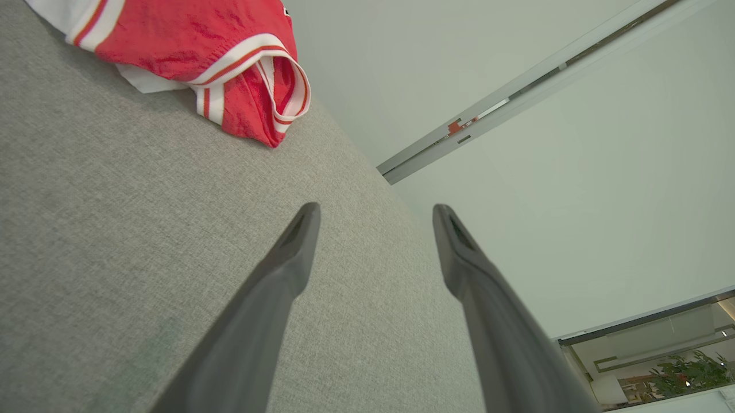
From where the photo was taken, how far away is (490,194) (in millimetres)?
797

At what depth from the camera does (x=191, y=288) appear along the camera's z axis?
0.158 metres

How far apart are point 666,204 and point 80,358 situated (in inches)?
44.97

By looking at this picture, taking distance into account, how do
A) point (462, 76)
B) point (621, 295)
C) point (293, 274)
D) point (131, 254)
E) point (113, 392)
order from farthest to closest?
point (621, 295)
point (462, 76)
point (131, 254)
point (113, 392)
point (293, 274)

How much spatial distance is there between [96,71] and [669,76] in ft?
3.110

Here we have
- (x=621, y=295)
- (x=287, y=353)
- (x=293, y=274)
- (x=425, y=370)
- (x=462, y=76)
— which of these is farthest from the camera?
(x=621, y=295)

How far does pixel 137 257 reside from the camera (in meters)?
0.145

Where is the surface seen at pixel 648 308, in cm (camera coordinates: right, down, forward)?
(101.5, 40.0, 95.8)

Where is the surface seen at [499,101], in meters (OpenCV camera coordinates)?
(0.313, -0.229, 0.659)

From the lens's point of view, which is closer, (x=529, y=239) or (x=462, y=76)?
(x=462, y=76)

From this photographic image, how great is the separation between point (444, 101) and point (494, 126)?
142 mm

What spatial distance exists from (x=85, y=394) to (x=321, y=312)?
0.138 meters

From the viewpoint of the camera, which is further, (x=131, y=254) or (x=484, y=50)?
(x=484, y=50)

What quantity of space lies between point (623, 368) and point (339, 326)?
425.9 centimetres

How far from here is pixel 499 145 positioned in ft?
2.346

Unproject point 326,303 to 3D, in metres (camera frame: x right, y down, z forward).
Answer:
(-0.033, 0.086, 0.227)

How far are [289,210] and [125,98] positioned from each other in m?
0.135

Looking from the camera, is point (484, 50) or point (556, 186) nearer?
point (484, 50)

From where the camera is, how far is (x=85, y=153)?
146 millimetres

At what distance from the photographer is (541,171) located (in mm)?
740

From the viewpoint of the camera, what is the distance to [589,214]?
0.789 metres

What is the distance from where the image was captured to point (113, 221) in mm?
143

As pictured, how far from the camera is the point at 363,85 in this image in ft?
2.212
